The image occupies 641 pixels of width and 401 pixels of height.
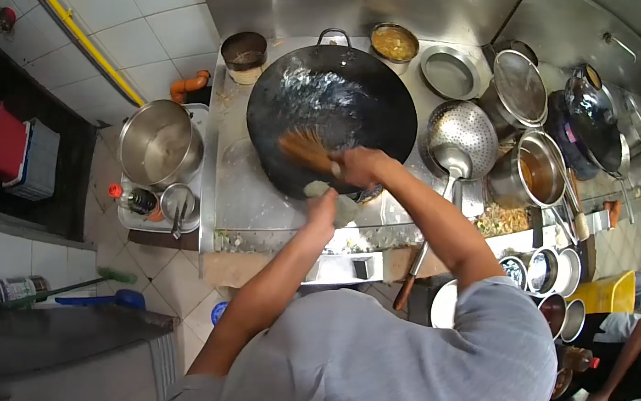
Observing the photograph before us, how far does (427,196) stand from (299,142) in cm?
36.5

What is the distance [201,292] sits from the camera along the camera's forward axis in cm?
140.4

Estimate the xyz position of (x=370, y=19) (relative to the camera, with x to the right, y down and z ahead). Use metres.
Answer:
(0.219, -0.727, 0.966)

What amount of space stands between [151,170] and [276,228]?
50.1 centimetres

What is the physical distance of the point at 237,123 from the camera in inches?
33.88

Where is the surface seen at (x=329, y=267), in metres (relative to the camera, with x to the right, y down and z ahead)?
(0.026, 0.182, 0.755)

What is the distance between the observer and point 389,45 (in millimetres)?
845

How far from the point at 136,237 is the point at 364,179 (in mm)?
826

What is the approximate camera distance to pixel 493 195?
2.686 feet

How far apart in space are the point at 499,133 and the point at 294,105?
0.662 meters

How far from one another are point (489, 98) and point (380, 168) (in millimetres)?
597

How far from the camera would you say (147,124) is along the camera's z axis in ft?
2.523

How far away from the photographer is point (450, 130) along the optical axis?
0.816m

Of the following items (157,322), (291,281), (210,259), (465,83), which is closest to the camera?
(291,281)

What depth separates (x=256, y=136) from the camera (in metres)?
0.683

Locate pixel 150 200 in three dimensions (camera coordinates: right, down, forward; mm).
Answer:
(-495, 13, 719)

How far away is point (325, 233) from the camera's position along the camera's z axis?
0.530 meters

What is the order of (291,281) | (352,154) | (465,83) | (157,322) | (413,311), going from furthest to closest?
(157,322)
(413,311)
(465,83)
(352,154)
(291,281)

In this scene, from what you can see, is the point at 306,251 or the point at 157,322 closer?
the point at 306,251

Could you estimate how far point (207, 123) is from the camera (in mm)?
845

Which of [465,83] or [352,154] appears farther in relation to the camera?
[465,83]

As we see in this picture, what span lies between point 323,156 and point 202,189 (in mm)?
396

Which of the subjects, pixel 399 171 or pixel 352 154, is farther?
pixel 352 154
